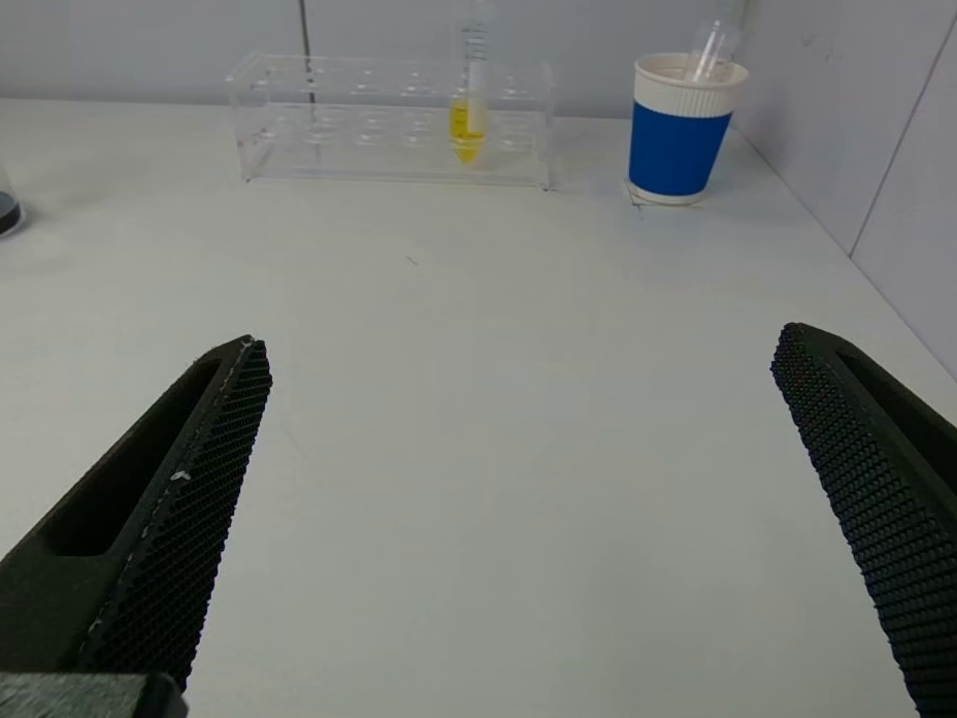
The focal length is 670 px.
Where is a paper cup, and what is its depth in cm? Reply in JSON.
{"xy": [683, 108], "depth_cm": 45.0}
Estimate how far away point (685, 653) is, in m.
0.228
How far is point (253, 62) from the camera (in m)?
0.567
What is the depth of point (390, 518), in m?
0.269
